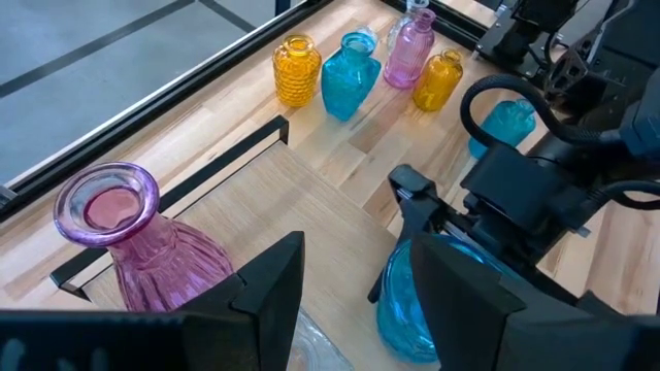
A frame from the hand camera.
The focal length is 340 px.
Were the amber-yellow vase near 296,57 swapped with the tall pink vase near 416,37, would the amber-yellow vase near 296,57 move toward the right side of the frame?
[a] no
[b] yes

b

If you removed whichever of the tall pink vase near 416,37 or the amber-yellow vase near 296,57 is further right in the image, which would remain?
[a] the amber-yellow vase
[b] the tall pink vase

a

